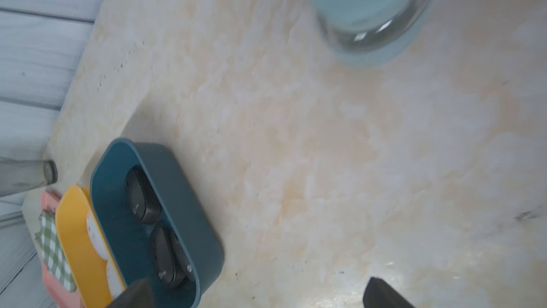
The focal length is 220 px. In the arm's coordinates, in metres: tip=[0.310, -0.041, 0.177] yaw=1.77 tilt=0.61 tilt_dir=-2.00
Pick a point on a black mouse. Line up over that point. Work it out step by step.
Black mouse: pixel (145, 205)
Where the gripper would land: (339, 189)
Gap right in the picture ≈ -0.277 m
Gap up in the picture ≈ -0.055 m
Picture right, in the arm's axes = (cos(yaw), sin(yaw)) = (cos(1.77), sin(1.77)) = (-0.198, 0.980)
Picture up, in the arm's axes = (-sin(yaw), cos(yaw)) = (-0.980, -0.198)
Move = gap right * picture right + gap up * picture up = -0.277 * (-0.198, 0.980) + (-0.055) * (-0.980, -0.198) = (0.109, -0.261) m
New position = tip + move = (0.310, -0.041) + (0.109, -0.261) = (0.419, -0.302) m
Length of the move = sqrt(0.109^2 + (-0.261)^2) = 0.283 m
Lined up to begin with (within 0.02 m)? 0.283 >= 0.02, so no
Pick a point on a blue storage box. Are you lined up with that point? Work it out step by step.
Blue storage box: pixel (125, 233)
Where the gripper would land: (339, 189)
Gap right in the picture ≈ -0.318 m
Gap up in the picture ≈ -0.102 m
Picture right, in the arm's axes = (cos(yaw), sin(yaw)) = (cos(1.77), sin(1.77)) = (-0.198, 0.980)
Picture up, in the arm's axes = (-sin(yaw), cos(yaw)) = (-0.980, -0.198)
Move = gap right * picture right + gap up * picture up = -0.318 * (-0.198, 0.980) + (-0.102) * (-0.980, -0.198) = (0.163, -0.291) m
New position = tip + move = (0.310, -0.041) + (0.163, -0.291) = (0.473, -0.332) m
Length of the move = sqrt(0.163^2 + (-0.291)^2) = 0.334 m
Lined up (within 0.02 m)? 0.334 >= 0.02, so no
